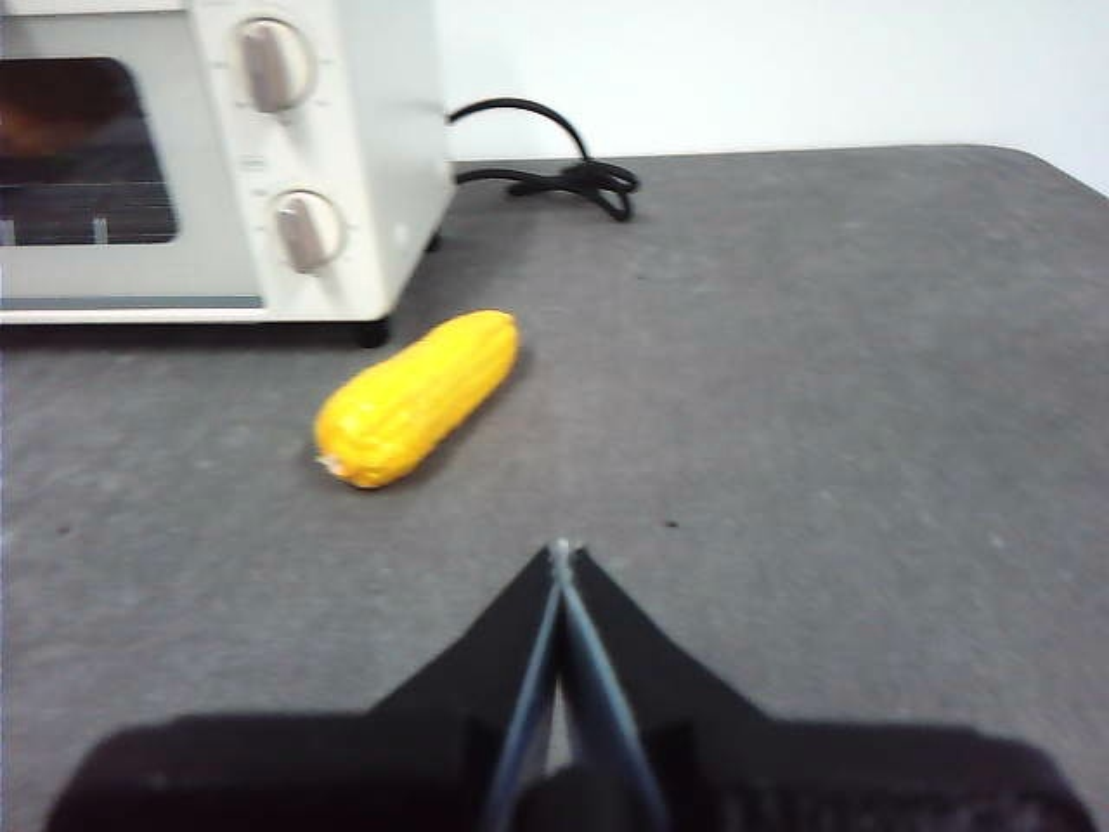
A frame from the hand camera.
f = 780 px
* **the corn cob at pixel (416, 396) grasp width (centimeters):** 4.3
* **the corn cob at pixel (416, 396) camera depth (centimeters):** 33.4
